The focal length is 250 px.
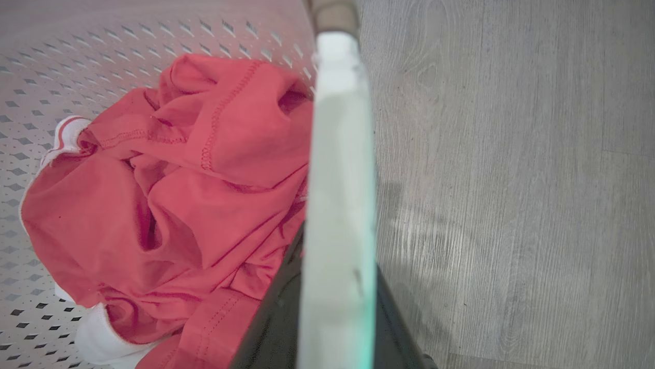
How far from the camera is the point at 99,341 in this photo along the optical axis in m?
0.156

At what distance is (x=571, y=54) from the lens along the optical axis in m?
0.363

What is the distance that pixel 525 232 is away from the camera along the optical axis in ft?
1.151

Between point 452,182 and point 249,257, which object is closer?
point 249,257

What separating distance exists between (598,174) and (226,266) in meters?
0.486

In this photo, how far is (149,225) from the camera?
149mm

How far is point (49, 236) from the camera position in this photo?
157mm

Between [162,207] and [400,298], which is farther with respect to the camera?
[400,298]

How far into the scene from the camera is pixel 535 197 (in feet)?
1.159

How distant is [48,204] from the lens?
0.513ft

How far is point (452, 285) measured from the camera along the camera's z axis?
351 millimetres

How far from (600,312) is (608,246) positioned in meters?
0.092

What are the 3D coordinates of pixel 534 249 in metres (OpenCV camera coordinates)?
(0.286, 0.091, 0.348)

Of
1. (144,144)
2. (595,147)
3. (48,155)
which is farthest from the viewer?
(595,147)

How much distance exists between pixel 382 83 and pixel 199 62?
31.7cm

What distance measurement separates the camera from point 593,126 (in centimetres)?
35.0

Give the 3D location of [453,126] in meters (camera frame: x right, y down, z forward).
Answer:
(0.185, -0.085, 0.373)

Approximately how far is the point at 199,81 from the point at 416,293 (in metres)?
0.355

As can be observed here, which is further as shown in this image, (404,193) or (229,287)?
(404,193)

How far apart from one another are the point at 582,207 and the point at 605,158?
7.8 cm

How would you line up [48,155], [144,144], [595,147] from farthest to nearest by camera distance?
1. [595,147]
2. [48,155]
3. [144,144]

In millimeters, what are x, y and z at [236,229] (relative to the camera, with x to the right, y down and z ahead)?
(-49, 24, 136)

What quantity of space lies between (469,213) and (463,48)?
0.816 feet
